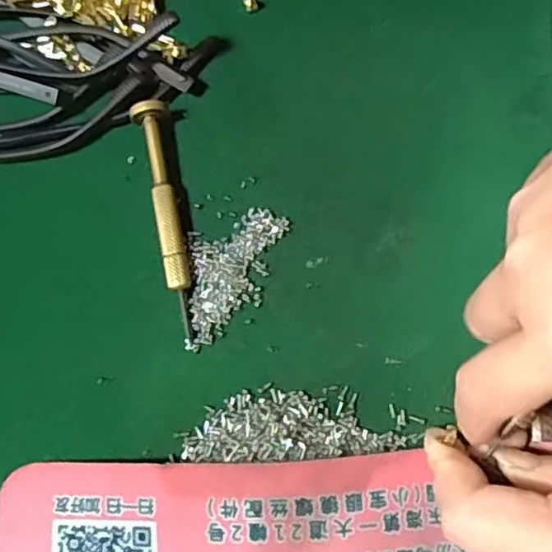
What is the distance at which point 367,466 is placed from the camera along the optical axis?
217mm

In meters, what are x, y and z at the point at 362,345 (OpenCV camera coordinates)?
(0.032, 0.026, 0.238)

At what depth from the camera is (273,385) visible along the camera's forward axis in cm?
23.6

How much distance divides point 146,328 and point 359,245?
0.089 meters

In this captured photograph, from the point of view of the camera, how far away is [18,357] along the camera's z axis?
0.246 meters

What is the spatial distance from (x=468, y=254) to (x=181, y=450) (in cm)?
13.1

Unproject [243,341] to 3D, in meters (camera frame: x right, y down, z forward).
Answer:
(-0.012, 0.025, 0.240)

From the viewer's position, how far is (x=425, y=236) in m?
0.246

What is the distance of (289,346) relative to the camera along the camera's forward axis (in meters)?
0.239

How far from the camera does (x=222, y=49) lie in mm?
265

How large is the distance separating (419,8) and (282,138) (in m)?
0.082

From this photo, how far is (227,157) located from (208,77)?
3.7cm

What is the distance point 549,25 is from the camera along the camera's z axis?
10.25 inches

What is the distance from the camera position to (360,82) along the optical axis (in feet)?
0.854

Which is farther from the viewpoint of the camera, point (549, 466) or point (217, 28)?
point (217, 28)

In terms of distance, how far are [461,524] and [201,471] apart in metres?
0.085

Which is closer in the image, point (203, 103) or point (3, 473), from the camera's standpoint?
point (3, 473)

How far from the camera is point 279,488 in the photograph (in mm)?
212

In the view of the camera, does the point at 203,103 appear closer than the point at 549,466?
No

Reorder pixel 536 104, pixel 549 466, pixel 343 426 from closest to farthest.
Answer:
pixel 549 466 < pixel 343 426 < pixel 536 104

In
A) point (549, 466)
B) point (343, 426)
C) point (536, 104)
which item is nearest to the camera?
point (549, 466)

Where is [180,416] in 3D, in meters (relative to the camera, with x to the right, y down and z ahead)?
(-0.036, 0.052, 0.235)

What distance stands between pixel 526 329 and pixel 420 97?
0.420 feet
